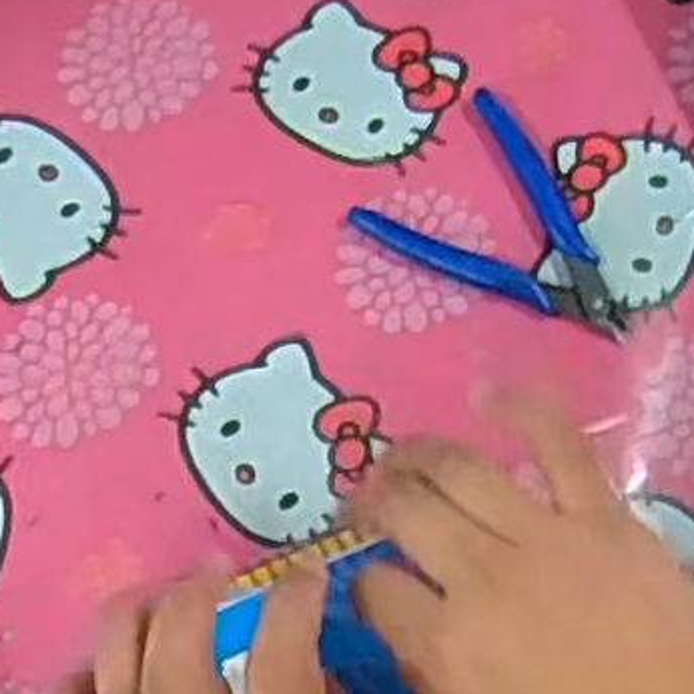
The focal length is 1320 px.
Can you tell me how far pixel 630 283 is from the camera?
54.9 centimetres

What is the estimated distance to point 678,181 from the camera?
22.17 inches

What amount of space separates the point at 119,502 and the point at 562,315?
195mm

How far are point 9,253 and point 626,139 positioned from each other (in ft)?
0.882

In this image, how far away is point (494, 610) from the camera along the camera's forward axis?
14.50 inches

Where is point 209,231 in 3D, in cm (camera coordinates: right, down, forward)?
(-5.8, -4.8, 56.7)

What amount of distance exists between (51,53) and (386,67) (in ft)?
0.486

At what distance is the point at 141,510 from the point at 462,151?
20.5 centimetres

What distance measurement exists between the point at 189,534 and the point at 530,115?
23.4 cm

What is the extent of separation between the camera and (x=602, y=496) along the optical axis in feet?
1.253

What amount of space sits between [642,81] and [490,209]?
0.298ft

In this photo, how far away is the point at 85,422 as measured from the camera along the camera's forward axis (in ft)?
1.772

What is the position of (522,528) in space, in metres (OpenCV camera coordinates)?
(0.051, 0.053, 0.375)

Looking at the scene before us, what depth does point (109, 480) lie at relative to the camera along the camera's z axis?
531 millimetres

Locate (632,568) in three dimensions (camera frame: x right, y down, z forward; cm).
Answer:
(8.3, 6.4, 37.3)

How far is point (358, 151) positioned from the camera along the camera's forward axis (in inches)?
22.76

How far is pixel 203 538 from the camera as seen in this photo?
1.706ft

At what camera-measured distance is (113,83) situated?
0.591 metres
